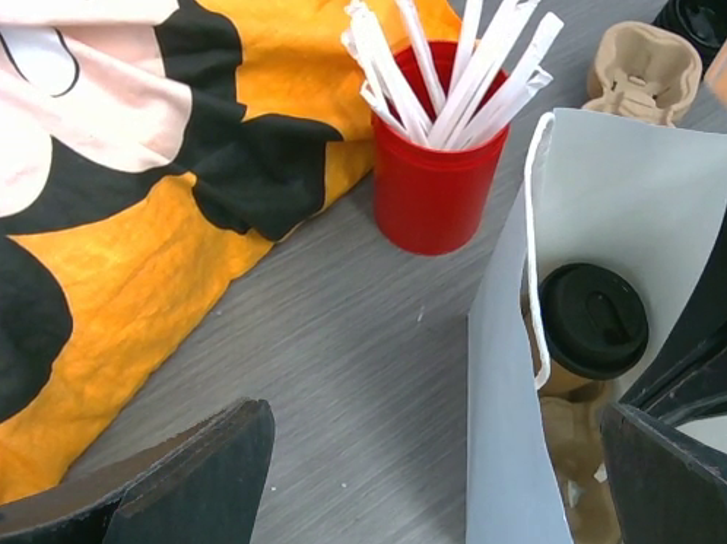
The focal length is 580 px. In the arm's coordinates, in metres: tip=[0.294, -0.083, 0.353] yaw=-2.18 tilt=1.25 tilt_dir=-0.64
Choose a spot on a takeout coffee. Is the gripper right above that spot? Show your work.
Takeout coffee: at (593, 321)
Where the gripper would land: (405, 514)
Error right in the picture ≈ 0.124 m
Error up in the picture ≈ 0.118 m
Picture right, in the arm's axes = (cos(yaw), sin(yaw)) = (cos(-2.18), sin(-2.18)) = (-0.572, -0.820)
Picture up, in the arm's axes = (-sin(yaw), cos(yaw)) = (0.820, -0.572)
Move = error right × picture right + error up × picture up = 0.124 × (-0.572, -0.820) + 0.118 × (0.820, -0.572) = (0.026, -0.169) m
Target = tip + move = (0.294, -0.083) + (0.026, -0.169) = (0.320, -0.252) m
Length of the move = √(0.026² + (-0.169)²) = 0.171 m
Lined up (within 0.02 m)? 0.171 ≥ 0.02, so no
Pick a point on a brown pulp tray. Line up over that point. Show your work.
Brown pulp tray: at (581, 492)
Where the gripper would land: (405, 514)
Error right in the picture ≈ 0.142 m
Error up in the picture ≈ 0.016 m
Picture right, in the arm's axes = (cos(yaw), sin(yaw)) = (cos(-2.18), sin(-2.18)) = (-0.572, -0.820)
Picture up, in the arm's axes = (-sin(yaw), cos(yaw)) = (0.820, -0.572)
Move = error right × picture right + error up × picture up = 0.142 × (-0.572, -0.820) + 0.016 × (0.820, -0.572) = (-0.068, -0.126) m
Target = tip + move = (0.294, -0.083) + (-0.068, -0.126) = (0.226, -0.209) m
Length of the move = √((-0.068)² + (-0.126)²) = 0.143 m
Lined up already (within 0.02 m)? 0.143 ≥ 0.02, so no
